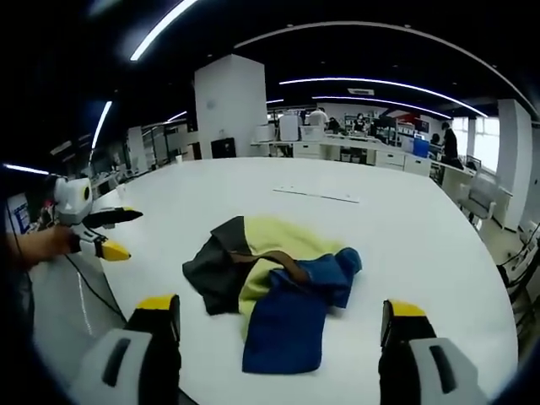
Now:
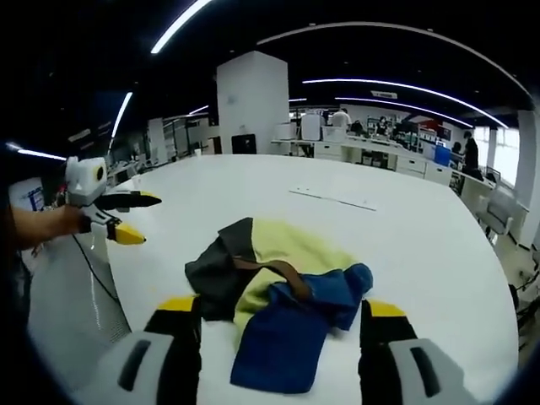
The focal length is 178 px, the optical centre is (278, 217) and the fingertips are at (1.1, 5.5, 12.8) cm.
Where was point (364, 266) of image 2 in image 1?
[352, 250]
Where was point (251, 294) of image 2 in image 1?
[253, 282]
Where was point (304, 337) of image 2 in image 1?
[306, 317]
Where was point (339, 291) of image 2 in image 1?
[333, 272]
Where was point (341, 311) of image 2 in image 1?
[337, 290]
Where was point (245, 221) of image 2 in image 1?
[236, 219]
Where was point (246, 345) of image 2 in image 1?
[254, 332]
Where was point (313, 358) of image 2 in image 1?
[317, 337]
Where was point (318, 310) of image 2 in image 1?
[316, 291]
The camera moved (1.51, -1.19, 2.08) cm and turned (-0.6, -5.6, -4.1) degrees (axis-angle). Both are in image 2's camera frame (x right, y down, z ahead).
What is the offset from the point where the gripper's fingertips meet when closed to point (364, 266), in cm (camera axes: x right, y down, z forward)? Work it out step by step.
Same point in image 1: (352, 250)
Lens distortion: too large to triangulate
Depth ~ 21.9 cm
Right of the camera ~ 11.8 cm
Down from the camera ~ 6.7 cm
From the fingertips = (right, down, depth) - fingertips = (11.8, 6.7, 21.9) - (1.1, 5.5, 12.8) = (10.7, 1.2, 9.1) cm
Would closing now pinch that exact spot? no
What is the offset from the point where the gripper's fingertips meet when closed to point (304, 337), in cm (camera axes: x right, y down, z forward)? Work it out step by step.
Same point in image 1: (306, 317)
Lens distortion: too large to triangulate
Depth ~ 15.9 cm
Right of the camera ~ 2.8 cm
Down from the camera ~ 12.8 cm
From the fingertips = (right, down, depth) - fingertips = (2.8, 12.8, 15.9) - (1.1, 5.5, 12.8) = (1.7, 7.3, 3.1) cm
Would closing now pinch that exact spot? no
